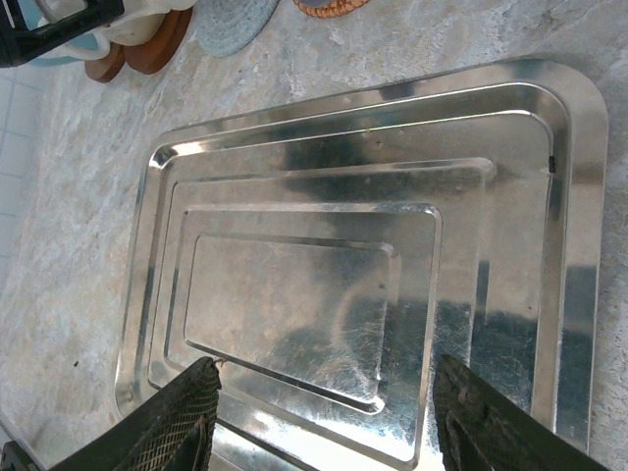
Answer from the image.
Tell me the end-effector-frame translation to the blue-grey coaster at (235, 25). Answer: left: 2.8in; up: 3.6in; forward: 10.9in
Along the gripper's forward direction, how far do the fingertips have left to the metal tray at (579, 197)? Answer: about 2.9in
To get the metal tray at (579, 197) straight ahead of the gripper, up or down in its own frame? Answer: up
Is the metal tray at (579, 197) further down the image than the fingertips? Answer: no
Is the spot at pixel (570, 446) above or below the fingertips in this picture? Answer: below
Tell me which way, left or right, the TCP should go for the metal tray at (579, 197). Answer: right
